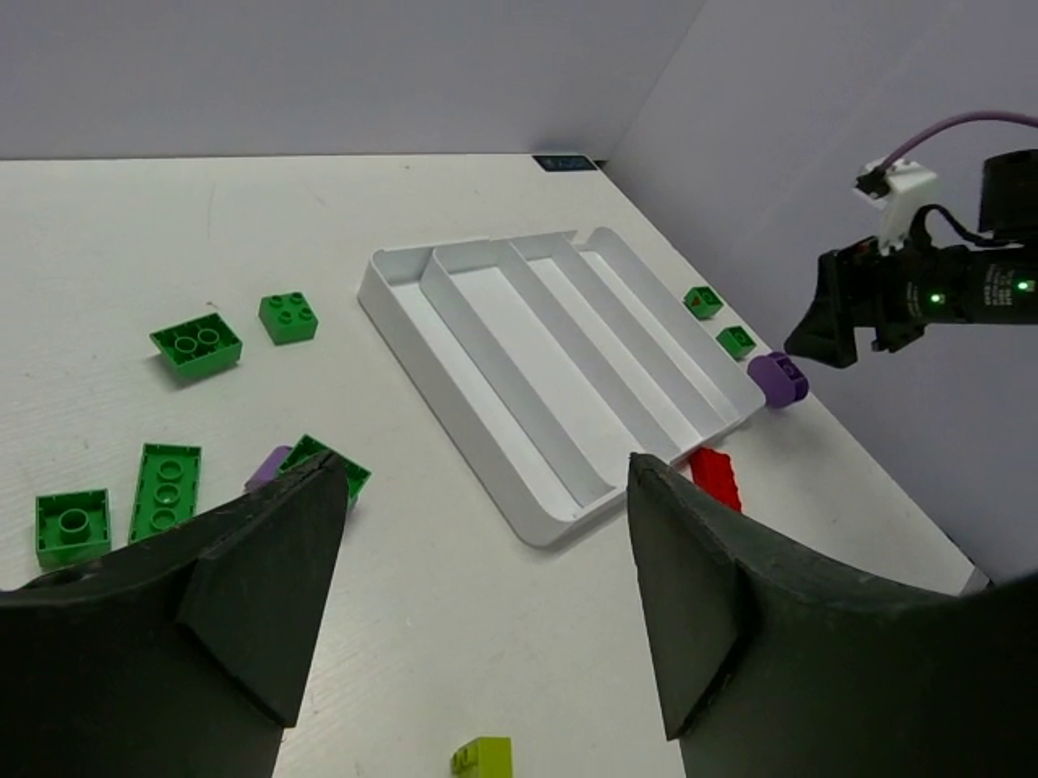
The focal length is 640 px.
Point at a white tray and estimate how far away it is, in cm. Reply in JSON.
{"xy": [553, 355], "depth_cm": 59.3}
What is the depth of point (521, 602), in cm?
42.8
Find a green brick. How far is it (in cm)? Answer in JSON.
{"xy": [200, 347], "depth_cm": 42.4}
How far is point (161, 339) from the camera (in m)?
0.41
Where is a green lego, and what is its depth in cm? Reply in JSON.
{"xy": [167, 482], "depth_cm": 36.8}
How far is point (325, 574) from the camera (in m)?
0.13
